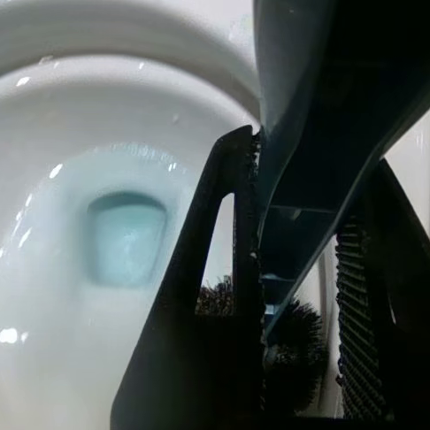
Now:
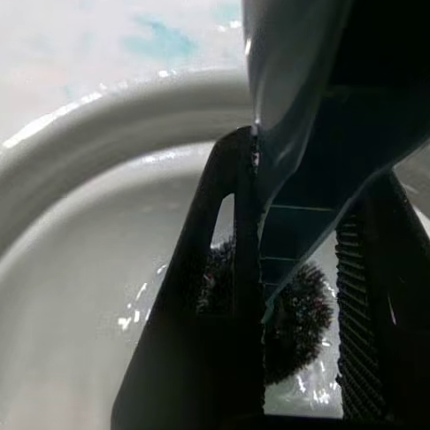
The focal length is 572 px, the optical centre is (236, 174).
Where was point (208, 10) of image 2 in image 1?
out of view
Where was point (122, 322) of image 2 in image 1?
[5, 198]
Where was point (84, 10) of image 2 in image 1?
out of view
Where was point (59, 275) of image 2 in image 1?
out of view
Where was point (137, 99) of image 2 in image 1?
out of view
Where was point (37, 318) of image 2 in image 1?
out of view
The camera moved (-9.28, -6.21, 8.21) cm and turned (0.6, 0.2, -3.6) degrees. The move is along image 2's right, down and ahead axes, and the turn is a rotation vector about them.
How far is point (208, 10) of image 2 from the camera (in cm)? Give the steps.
In image 1: out of view, so can't triangulate
Depth ≈ 24.1 cm
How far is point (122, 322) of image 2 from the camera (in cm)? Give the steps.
In image 1: (5, 198)
Lens distortion: small
Without the rotation = (5, 198) rotated by (-0.6, -0.2, 3.6) degrees = (1, 189)
Shift in y = 189 − 322 = -133 px
Pixels from centre = 189 − 174 = 15 px
Depth = (focal length × move down − pixels from centre × move ahead) ÷ shift = (572 × (-6.21) − 15 × 8.21) ÷ (-133) = (-3552.12 − 123.15) ÷ (-133) = -3675.27 ÷ (-133) = 27.6 cm
